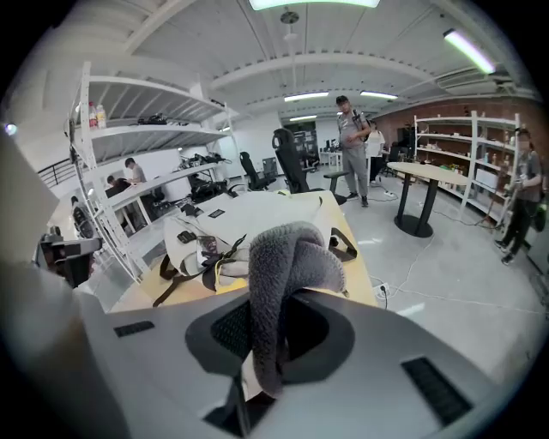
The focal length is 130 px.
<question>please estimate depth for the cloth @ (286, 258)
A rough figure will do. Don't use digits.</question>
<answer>Seven centimetres.</answer>
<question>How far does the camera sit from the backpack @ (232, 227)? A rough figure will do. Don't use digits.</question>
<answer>Thirty centimetres.</answer>
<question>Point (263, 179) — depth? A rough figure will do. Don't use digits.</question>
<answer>Two hundred sixty-seven centimetres.</answer>
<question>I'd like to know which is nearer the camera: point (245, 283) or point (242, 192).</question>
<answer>Point (245, 283).</answer>
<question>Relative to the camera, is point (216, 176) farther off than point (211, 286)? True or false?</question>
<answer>True.</answer>
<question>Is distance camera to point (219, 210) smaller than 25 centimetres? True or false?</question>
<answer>False.</answer>
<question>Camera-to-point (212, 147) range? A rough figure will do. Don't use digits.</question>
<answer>Two hundred one centimetres.</answer>
